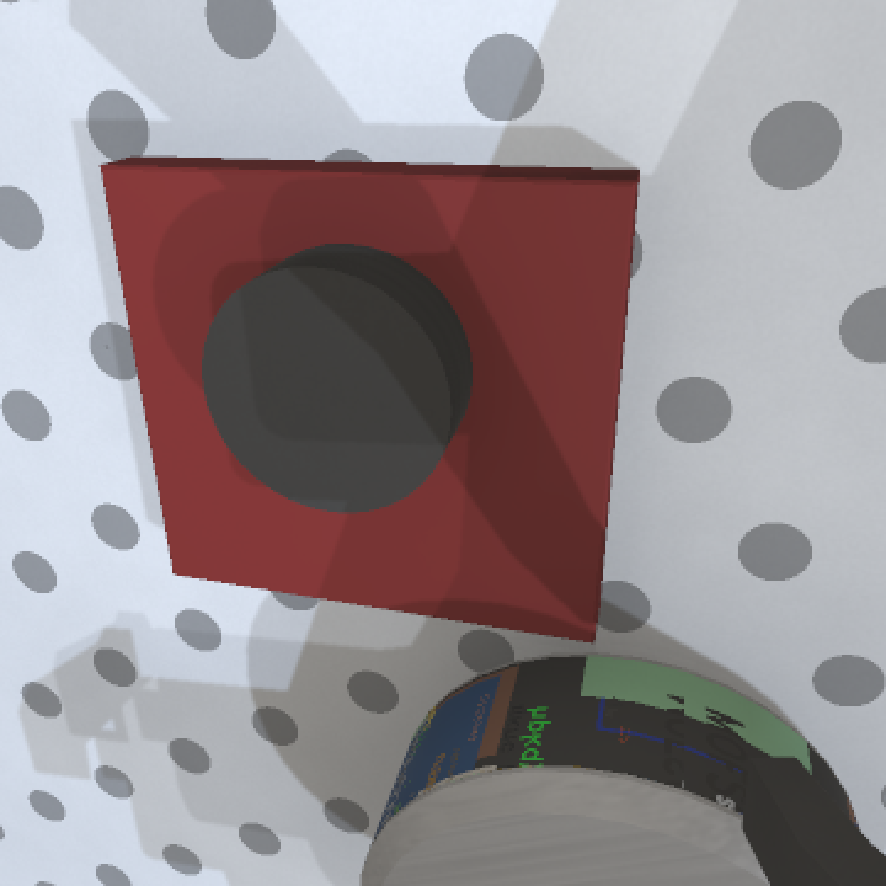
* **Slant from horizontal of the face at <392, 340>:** 0°
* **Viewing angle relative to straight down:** 30°
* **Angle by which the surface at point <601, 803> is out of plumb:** 45°
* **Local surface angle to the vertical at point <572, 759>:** 2°
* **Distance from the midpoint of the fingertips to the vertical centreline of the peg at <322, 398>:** 2 inches
